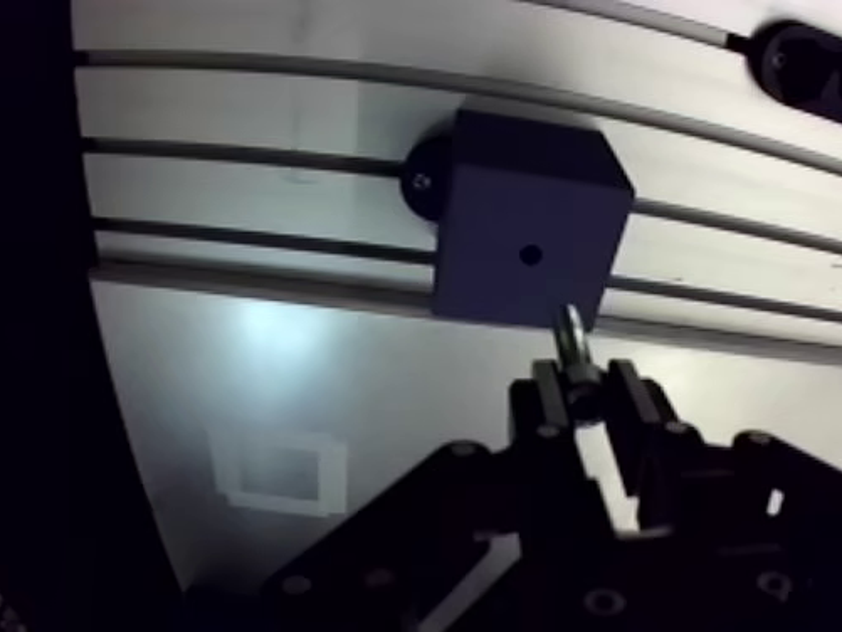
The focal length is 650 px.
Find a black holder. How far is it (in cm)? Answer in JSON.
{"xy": [827, 76], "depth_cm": 25.3}
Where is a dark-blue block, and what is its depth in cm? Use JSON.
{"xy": [525, 204], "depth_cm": 25.7}
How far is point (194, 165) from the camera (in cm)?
31.3
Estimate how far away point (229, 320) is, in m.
0.360
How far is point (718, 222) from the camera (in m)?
0.347
